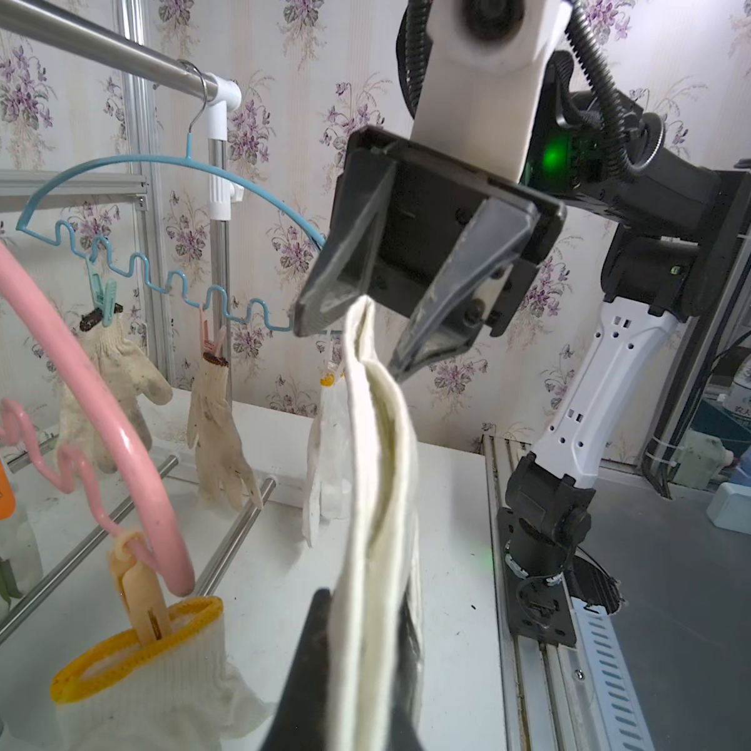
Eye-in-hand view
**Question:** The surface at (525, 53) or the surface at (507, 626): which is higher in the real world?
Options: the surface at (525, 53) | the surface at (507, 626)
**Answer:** the surface at (525, 53)

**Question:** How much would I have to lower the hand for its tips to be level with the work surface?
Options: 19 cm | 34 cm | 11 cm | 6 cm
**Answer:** 34 cm

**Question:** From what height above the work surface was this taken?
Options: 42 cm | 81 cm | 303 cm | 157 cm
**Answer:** 42 cm

